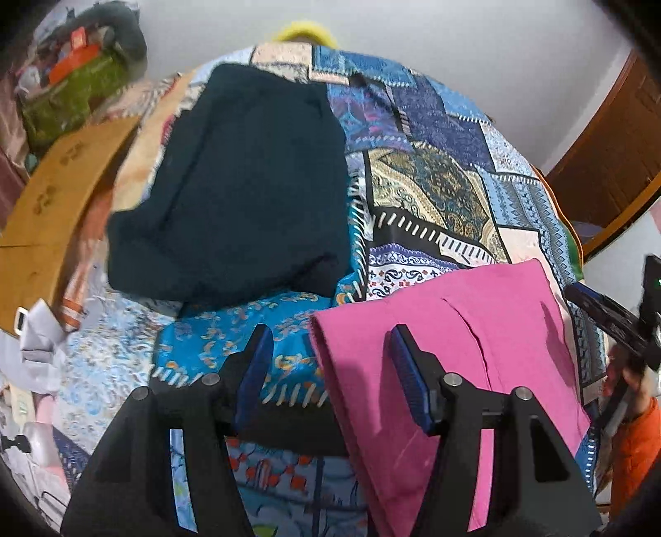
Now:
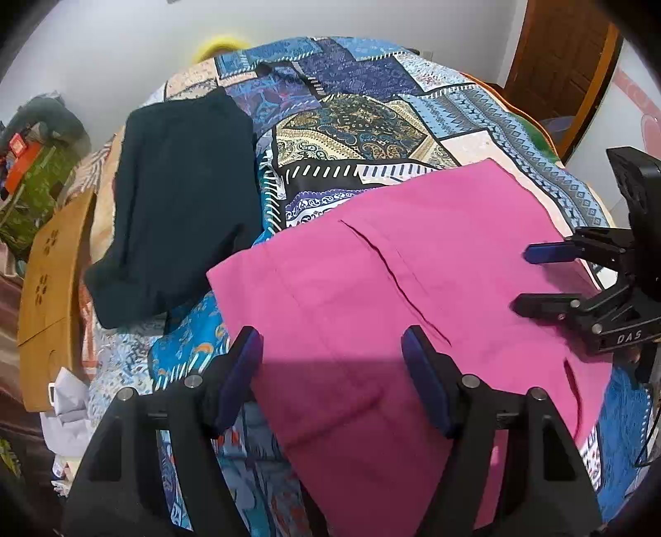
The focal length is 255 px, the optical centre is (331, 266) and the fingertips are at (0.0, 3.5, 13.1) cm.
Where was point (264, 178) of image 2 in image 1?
[352, 207]
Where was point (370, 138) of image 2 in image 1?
[455, 209]
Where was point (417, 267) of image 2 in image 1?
[498, 360]
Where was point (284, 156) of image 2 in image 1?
[380, 194]
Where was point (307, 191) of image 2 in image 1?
[398, 245]
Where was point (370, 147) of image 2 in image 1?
[454, 218]
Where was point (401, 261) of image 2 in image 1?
[491, 353]
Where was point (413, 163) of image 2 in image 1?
[481, 248]
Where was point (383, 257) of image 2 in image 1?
[481, 348]
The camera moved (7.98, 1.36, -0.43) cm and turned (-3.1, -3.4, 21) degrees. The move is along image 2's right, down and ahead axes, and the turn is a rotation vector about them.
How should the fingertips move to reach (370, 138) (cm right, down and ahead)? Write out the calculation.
In image 1: (455, 209)
Lens distortion: too large to triangulate
Estimated depth ≈ 25.8 cm
Right of the camera ≈ 4.4 cm
Down from the camera ≈ -14.4 cm
Offset = (right, down, depth) − fingertips = (4.4, -14.4, 25.8) − (0.0, 3.5, 13.1) = (4.4, -17.9, 12.7) cm
Would the fingertips close on that exact spot? no
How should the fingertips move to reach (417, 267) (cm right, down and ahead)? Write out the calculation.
In image 1: (498, 360)
Lens distortion: too large to triangulate
Estimated depth ≈ 14.6 cm
Right of the camera ≈ 5.1 cm
Down from the camera ≈ 0.1 cm
Offset = (right, down, depth) − fingertips = (5.1, 0.1, 14.6) − (0.0, 3.5, 13.1) = (5.1, -3.4, 1.5) cm
Would the fingertips close on that exact spot? no
